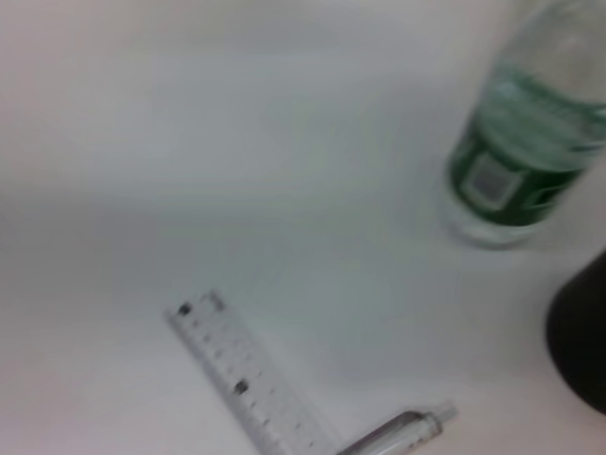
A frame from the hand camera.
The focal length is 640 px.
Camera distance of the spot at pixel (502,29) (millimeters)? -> 435 mm
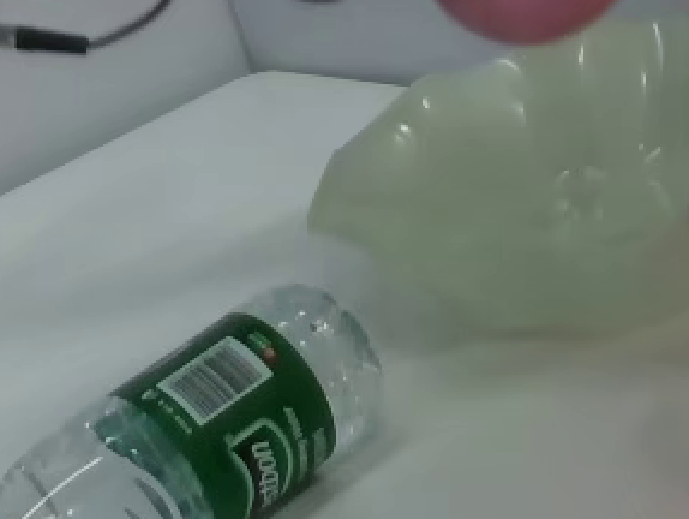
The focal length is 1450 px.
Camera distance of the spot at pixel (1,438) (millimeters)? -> 589 mm
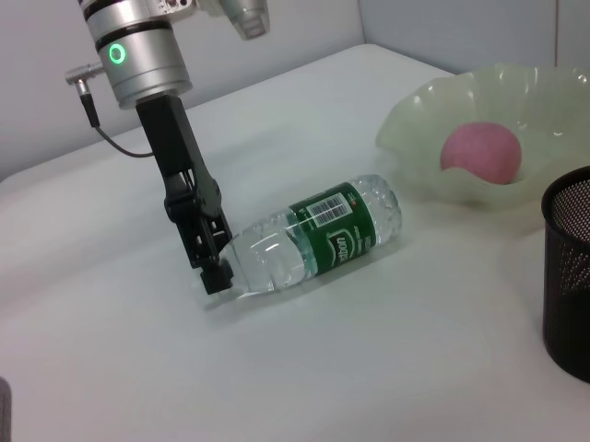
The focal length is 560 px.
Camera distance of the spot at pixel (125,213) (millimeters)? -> 630 mm
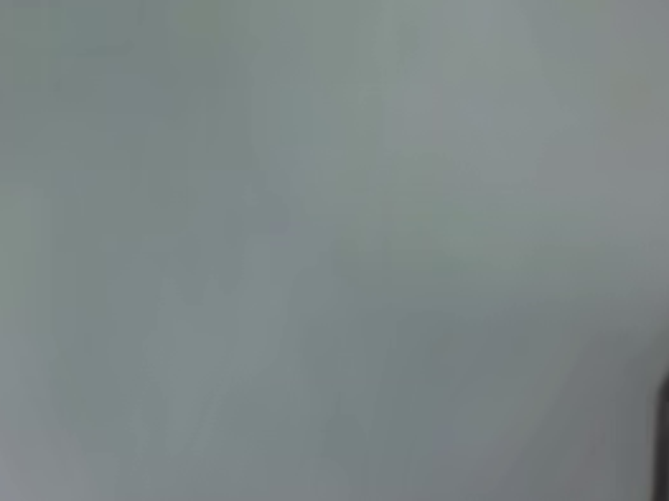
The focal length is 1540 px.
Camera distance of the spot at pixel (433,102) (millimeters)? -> 224 mm
